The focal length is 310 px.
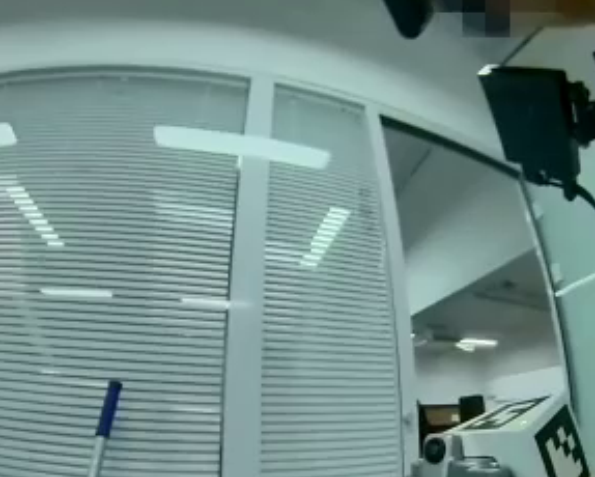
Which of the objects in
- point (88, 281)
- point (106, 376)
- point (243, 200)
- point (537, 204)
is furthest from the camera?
point (537, 204)

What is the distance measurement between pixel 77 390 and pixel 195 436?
12.69 inches

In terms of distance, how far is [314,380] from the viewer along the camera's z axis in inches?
30.17

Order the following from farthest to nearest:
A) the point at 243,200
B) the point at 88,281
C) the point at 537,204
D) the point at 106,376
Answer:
the point at 537,204
the point at 243,200
the point at 88,281
the point at 106,376

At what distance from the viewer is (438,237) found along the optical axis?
5.505 feet

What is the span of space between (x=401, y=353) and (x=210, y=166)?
2.813 feet

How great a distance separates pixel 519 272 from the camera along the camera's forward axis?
5.461 ft

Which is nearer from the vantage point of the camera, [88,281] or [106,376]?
[106,376]

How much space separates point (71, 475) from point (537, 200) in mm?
2295

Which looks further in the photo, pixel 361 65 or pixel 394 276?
pixel 361 65

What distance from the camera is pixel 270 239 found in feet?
3.155

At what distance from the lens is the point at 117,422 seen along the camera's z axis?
1.927ft

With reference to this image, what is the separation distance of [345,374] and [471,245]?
1317 mm

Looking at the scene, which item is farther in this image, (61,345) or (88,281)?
(88,281)

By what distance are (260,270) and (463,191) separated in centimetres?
140.0

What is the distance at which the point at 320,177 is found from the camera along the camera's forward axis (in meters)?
1.156

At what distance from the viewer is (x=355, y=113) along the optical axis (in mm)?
1439

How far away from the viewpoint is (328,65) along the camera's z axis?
156.2cm

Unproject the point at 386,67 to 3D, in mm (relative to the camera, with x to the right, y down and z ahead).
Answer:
(484, -968, 1726)

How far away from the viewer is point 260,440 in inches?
25.16

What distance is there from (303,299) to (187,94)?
94.6 centimetres

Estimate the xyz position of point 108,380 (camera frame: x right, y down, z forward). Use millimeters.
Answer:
(-471, 324, 634)

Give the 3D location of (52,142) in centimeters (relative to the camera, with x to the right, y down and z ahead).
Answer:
(-84.9, -39.9, 97.7)
